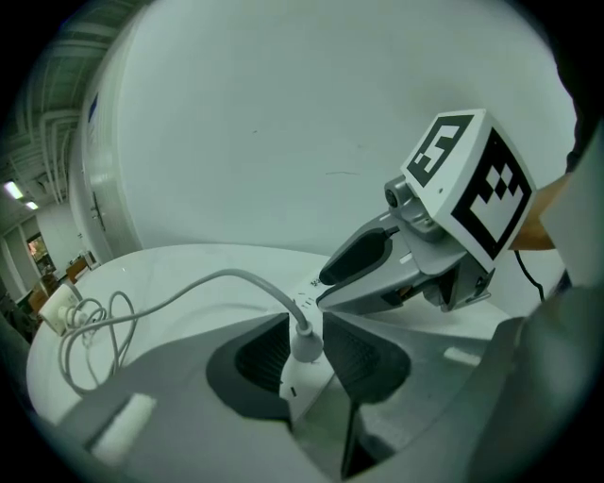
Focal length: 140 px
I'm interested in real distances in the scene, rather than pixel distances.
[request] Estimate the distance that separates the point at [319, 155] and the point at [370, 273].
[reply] approximately 22.6 centimeters
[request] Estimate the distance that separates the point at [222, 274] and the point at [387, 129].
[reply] approximately 39.6 centimeters
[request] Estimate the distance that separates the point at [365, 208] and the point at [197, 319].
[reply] approximately 33.8 centimeters
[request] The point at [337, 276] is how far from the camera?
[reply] approximately 17.1 centimeters
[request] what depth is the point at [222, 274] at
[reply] approximately 23.2 centimeters
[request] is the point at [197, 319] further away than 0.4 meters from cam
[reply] no
